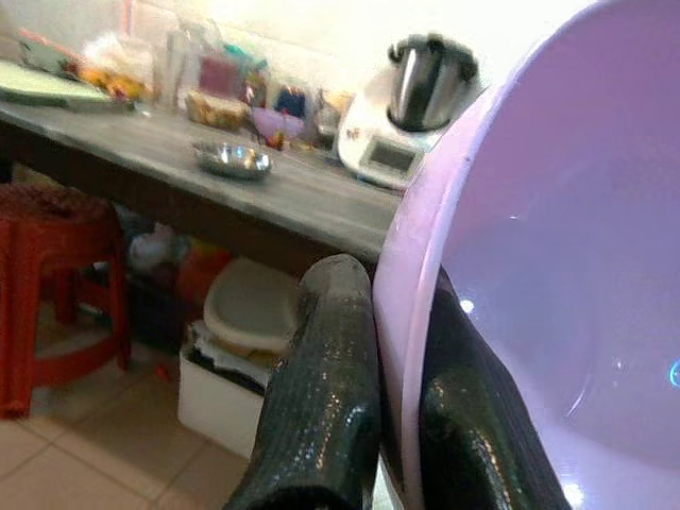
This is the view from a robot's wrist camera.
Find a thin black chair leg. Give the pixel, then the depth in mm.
I don't see any thin black chair leg in this image.

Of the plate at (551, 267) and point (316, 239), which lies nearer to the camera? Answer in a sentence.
The plate at (551, 267) is in front.

